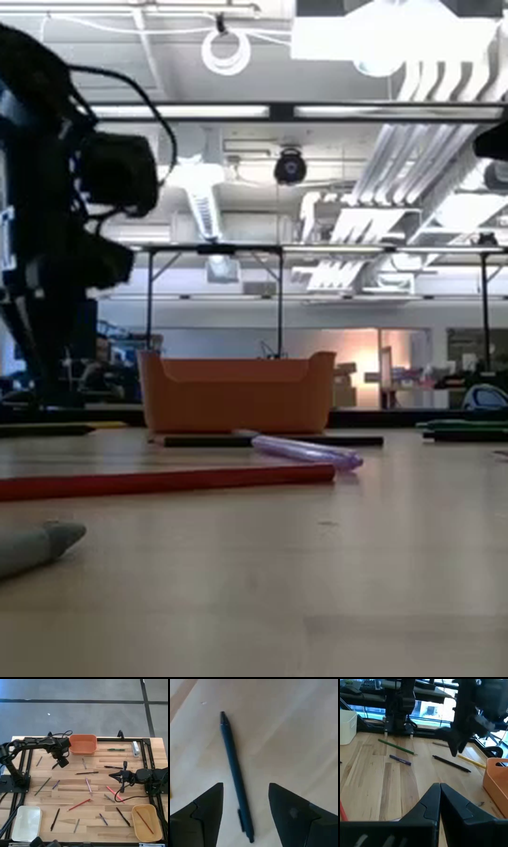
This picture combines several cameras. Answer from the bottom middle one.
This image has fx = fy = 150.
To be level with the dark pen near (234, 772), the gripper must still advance 0.045 meters.
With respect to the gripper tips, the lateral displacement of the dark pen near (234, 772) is 0.010 meters to the left.
